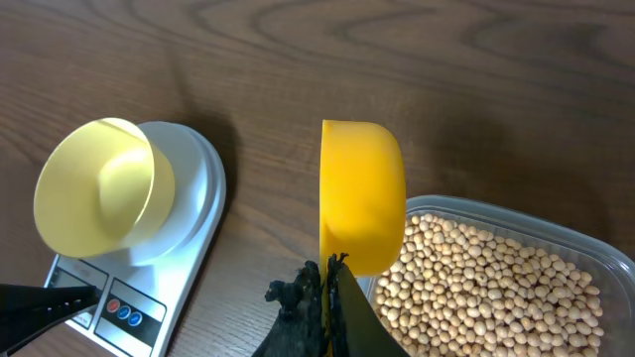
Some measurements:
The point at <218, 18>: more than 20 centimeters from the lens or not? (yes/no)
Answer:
yes
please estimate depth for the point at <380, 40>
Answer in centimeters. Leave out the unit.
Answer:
33.7
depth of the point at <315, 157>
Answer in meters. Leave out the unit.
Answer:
0.317
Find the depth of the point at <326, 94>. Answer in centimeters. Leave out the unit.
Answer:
33.3
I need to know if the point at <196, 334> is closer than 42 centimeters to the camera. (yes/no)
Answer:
yes
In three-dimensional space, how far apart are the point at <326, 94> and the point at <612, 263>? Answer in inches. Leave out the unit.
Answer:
10.1
